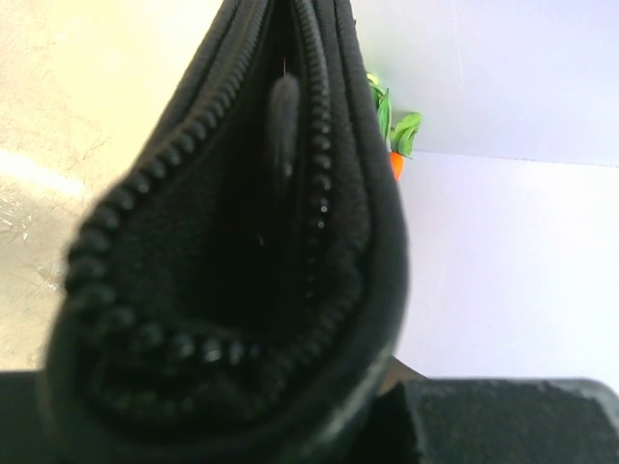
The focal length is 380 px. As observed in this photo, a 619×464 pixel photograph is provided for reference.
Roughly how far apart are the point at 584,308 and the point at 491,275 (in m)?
0.176

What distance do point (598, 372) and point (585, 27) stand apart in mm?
593

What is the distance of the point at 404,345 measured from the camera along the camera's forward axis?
33.17 inches

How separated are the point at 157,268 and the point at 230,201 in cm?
2.2

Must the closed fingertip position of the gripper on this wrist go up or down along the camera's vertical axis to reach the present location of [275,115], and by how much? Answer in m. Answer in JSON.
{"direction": "up", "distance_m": 0.050}

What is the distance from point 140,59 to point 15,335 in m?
0.285

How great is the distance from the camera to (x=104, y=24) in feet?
1.122

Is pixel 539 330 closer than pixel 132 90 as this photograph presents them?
No

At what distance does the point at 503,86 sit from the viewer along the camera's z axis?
62.0 cm

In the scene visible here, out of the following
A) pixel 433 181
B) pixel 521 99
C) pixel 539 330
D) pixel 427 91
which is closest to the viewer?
pixel 521 99

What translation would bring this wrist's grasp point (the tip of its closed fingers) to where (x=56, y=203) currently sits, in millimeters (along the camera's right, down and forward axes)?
(-226, -53, 188)

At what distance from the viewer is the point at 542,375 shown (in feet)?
2.383

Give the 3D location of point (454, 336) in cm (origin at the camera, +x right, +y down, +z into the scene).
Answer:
(29.8, 21.9, 80.7)

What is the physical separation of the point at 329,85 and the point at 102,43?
0.364 m

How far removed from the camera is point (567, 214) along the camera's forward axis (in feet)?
2.536

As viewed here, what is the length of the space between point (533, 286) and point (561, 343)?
0.118 meters

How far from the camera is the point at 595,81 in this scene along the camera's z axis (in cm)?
55.8

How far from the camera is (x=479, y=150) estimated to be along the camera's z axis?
33.61 inches

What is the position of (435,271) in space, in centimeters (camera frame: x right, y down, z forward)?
(27.2, 8.2, 85.4)

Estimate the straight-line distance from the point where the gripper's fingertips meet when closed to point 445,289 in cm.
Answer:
75.6

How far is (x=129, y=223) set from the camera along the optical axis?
6.1cm

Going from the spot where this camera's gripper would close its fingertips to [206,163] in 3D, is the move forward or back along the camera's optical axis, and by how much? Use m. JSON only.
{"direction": "back", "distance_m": 0.076}

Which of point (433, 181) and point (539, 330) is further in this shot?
point (433, 181)

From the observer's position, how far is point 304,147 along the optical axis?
0.246 feet

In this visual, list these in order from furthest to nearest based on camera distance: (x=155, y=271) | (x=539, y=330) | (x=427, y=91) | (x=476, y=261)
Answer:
(x=476, y=261) → (x=539, y=330) → (x=427, y=91) → (x=155, y=271)

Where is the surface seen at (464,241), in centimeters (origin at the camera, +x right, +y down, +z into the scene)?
(33.4, 1.4, 84.3)

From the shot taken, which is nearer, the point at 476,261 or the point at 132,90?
the point at 132,90
